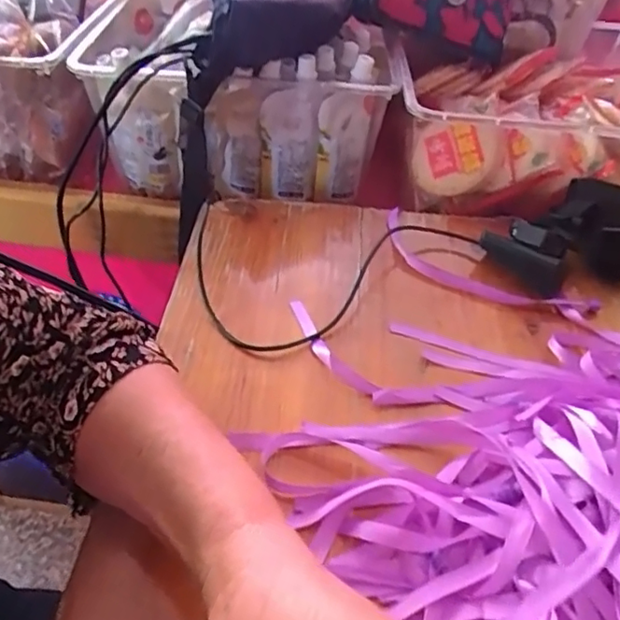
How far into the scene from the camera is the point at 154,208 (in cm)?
57.8

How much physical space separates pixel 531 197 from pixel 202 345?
1.086 feet

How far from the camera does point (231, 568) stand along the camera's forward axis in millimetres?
194

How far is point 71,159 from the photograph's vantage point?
0.610 m

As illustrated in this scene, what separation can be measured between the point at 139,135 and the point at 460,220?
31.7 cm

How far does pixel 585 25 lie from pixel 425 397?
2.085 ft

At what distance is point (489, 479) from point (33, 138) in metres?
0.535

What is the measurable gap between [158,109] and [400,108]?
0.226 m

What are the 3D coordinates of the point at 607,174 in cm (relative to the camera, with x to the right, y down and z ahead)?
(27.1, -12.4, 53.1)

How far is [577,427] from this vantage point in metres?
0.343

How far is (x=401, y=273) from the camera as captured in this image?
1.651ft

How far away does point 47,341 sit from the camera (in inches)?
11.98

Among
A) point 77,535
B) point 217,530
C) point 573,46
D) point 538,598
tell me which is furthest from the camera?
point 77,535

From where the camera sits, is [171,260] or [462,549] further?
[171,260]

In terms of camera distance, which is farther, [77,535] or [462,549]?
[77,535]

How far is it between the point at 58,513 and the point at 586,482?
103.6cm

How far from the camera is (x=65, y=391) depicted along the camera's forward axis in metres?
0.300

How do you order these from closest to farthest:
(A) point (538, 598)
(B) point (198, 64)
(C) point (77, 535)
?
1. (A) point (538, 598)
2. (B) point (198, 64)
3. (C) point (77, 535)

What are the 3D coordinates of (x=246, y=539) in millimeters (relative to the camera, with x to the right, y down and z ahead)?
(-22, 78, 201)

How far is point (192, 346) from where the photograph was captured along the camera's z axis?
1.387 ft

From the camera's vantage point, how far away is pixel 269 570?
18.8 cm

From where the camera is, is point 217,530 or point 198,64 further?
point 198,64

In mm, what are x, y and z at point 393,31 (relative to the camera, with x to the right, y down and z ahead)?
(92, -308, 640)
